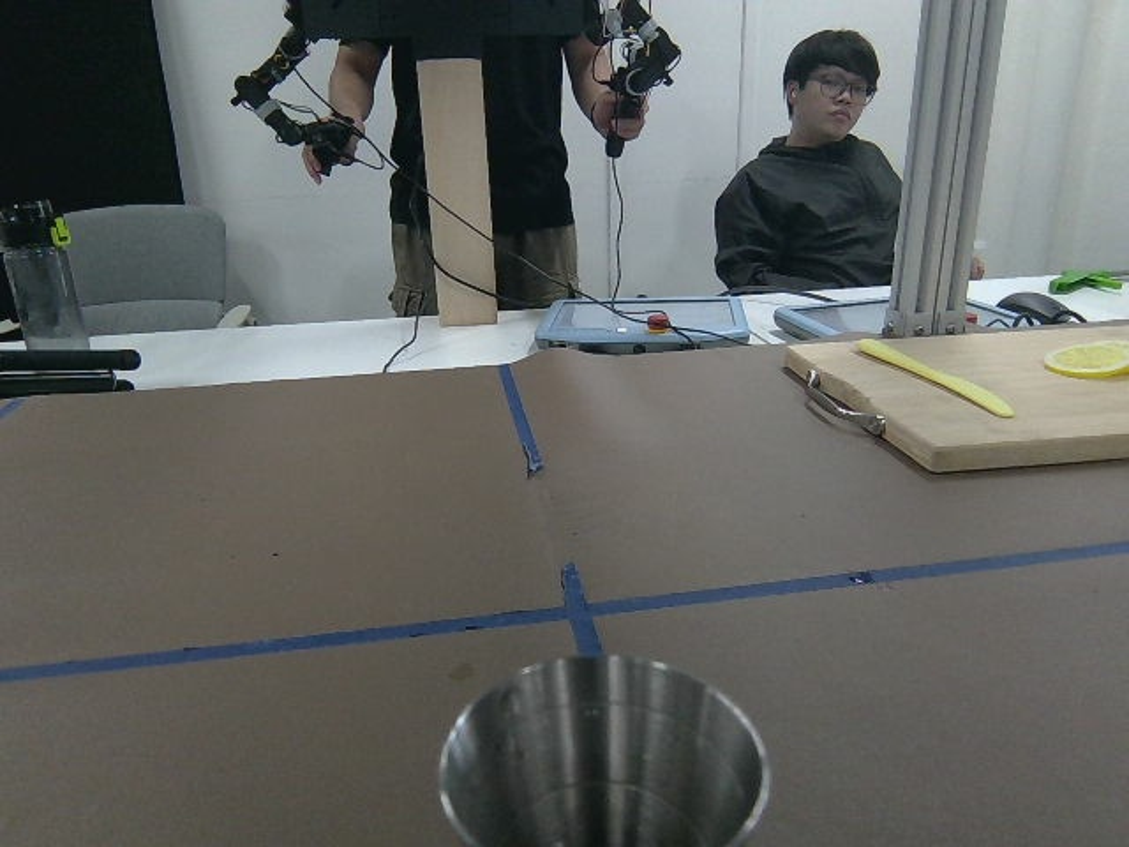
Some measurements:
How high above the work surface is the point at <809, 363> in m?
approx. 0.017 m
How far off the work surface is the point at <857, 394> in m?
approx. 0.016 m
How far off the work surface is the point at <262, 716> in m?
approx. 0.000 m
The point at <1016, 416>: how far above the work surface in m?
approx. 0.018 m
